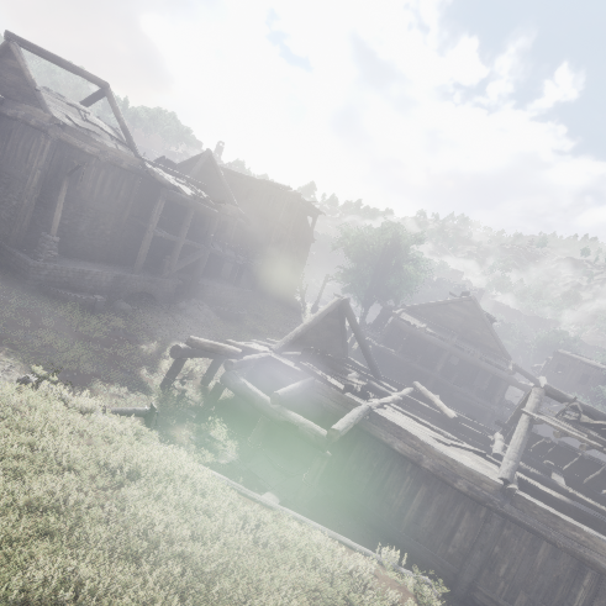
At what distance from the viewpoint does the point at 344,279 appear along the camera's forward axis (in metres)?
42.6

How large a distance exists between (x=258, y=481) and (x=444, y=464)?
19.3 feet

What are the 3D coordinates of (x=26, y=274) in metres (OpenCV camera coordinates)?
(-11.68, -1.17, 16.26)

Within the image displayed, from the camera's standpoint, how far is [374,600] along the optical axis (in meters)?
5.34

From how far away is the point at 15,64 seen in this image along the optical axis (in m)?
18.6

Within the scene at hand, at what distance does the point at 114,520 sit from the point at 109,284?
1724 cm

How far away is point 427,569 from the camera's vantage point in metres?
11.9

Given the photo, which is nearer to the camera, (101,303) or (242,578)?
(242,578)

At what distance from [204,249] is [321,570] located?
22.0 m

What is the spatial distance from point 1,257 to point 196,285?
10858 millimetres

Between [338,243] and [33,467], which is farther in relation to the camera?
[338,243]

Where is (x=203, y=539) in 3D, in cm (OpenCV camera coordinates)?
(-127, 301, 482)

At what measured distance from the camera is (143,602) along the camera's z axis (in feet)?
12.4

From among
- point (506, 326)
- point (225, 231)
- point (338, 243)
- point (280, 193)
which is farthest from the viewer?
point (506, 326)

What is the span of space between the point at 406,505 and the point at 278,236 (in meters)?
25.8

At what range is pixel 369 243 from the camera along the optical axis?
139 feet

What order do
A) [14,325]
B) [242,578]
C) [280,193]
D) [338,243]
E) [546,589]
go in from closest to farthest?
[242,578]
[546,589]
[14,325]
[280,193]
[338,243]

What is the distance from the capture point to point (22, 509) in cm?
415

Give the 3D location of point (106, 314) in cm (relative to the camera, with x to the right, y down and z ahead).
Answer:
(-914, 54, 1798)

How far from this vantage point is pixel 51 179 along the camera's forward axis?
709 inches

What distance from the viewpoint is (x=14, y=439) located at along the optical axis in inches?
195

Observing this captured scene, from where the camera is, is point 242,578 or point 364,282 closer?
point 242,578

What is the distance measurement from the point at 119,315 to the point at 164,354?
324 cm
